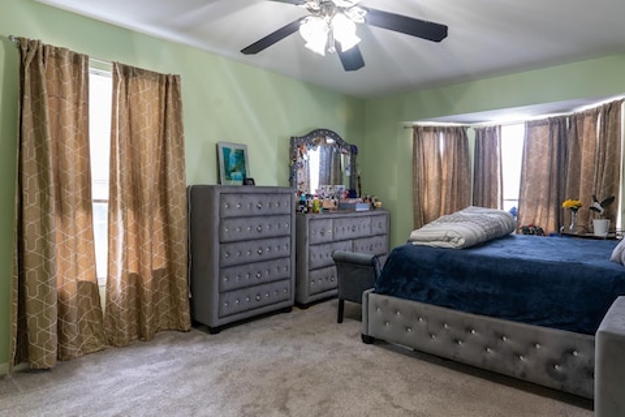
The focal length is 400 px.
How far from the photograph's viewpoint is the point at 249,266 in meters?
3.53

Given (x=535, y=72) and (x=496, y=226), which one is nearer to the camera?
(x=496, y=226)

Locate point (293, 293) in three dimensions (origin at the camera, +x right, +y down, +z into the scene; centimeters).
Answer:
(-17, 82, 389)

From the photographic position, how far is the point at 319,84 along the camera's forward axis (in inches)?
181

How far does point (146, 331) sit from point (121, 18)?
2350 mm

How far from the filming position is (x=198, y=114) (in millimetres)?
3655

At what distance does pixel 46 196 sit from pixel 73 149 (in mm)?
366

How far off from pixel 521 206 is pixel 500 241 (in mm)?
1467

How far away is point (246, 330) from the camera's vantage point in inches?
134

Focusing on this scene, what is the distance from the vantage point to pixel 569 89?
3.58 meters

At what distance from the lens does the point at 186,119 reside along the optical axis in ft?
11.8

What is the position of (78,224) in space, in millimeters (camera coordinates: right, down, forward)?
(-1622, 113, 2943)

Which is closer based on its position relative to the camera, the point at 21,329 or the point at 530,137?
the point at 21,329

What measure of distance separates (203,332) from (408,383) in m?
1.77

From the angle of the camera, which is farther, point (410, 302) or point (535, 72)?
point (535, 72)

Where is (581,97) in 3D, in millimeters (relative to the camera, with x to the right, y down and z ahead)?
(2507, -1037, 3511)

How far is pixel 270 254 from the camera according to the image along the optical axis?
3.68 m

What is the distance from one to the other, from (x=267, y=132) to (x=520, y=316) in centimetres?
293

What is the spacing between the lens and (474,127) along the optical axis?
189 inches

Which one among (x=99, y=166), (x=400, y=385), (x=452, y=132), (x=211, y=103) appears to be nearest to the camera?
(x=400, y=385)

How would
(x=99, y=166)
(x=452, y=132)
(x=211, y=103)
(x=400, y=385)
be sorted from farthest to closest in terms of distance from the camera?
(x=452, y=132) > (x=211, y=103) > (x=99, y=166) > (x=400, y=385)

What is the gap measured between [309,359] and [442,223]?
147 cm

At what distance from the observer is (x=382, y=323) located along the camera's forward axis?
9.55 feet
